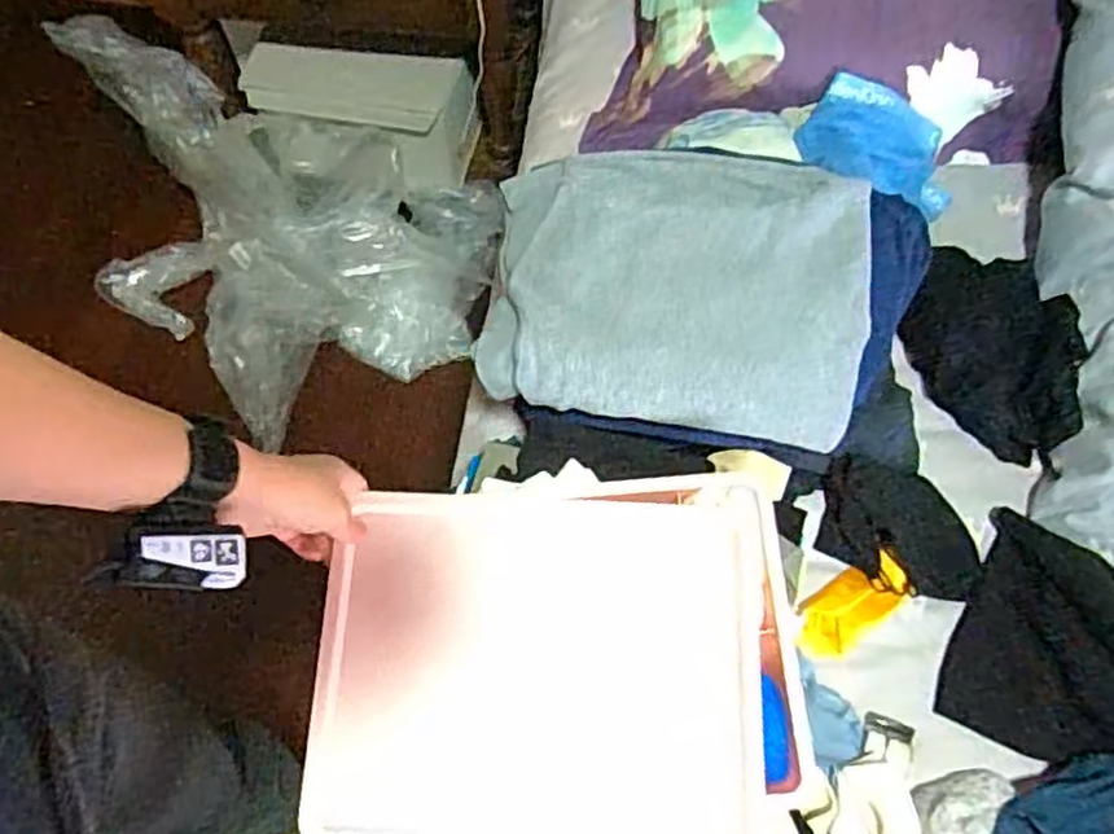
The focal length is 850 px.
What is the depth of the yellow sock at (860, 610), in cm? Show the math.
Edge pixels: (799, 649), (902, 568)
Real size ~ 12.3 cm
Size in pixels = sqrt((902 - 799)**2 + (649 - 568)**2) = 131 px
Distance from the camera = focal length * real size / size in pixels = 850 * 12.3 / 131 = 79.8 cm
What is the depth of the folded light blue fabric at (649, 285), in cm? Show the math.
Edge pixels: (478, 334), (869, 334)
Real size ~ 34.2 cm
Size in pixels = 869 - 478 = 391 px
Distance from the camera = focal length * real size / size in pixels = 850 * 34.2 / 391 = 74.3 cm
